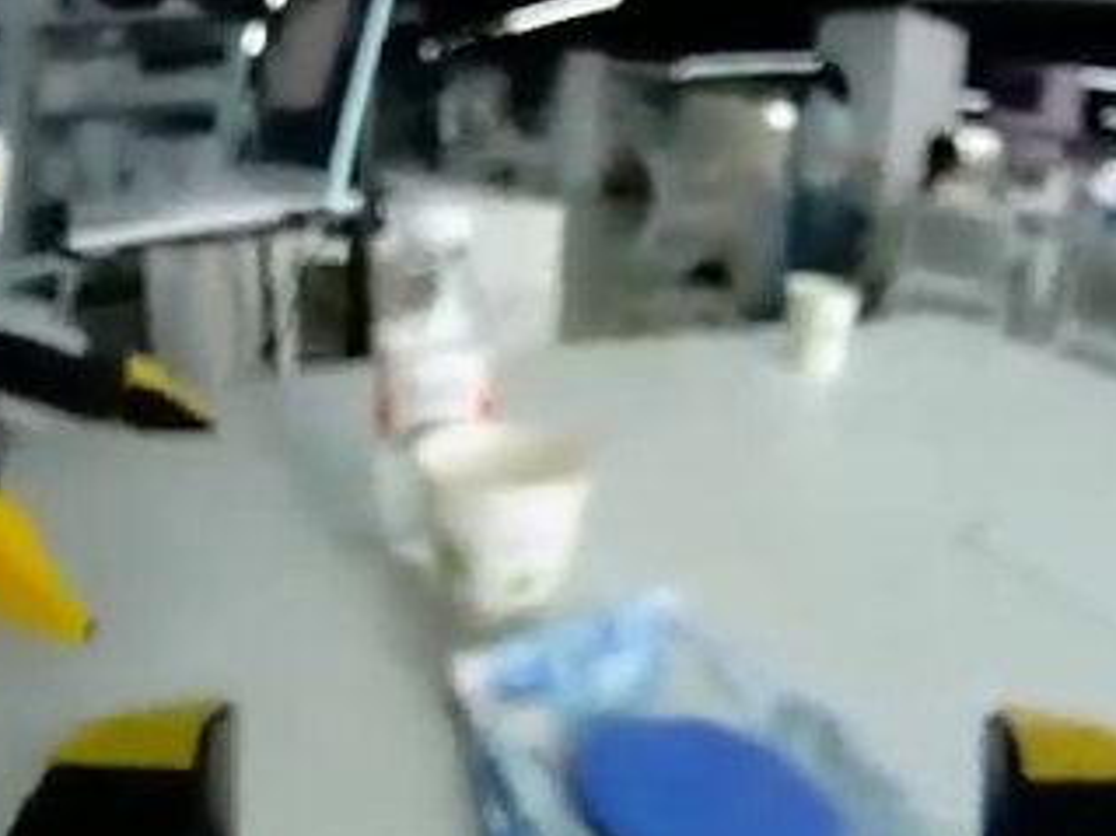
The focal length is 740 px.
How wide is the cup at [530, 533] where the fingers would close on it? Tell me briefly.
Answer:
I'd estimate 6.4cm.
